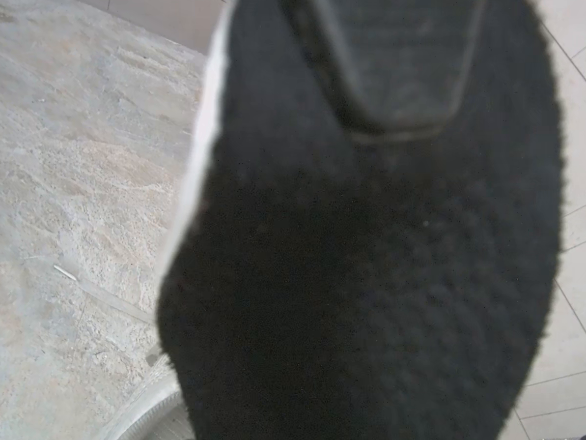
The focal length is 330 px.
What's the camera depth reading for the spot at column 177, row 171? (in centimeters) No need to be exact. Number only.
41
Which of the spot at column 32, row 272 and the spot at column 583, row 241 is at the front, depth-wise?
spot at column 32, row 272
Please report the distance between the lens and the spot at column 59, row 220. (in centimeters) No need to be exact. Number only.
29
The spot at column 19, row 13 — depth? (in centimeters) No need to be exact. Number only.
40
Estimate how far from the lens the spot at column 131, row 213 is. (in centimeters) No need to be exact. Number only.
34
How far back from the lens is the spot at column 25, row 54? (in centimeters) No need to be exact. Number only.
37
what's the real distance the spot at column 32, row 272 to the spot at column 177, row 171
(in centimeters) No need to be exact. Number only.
18
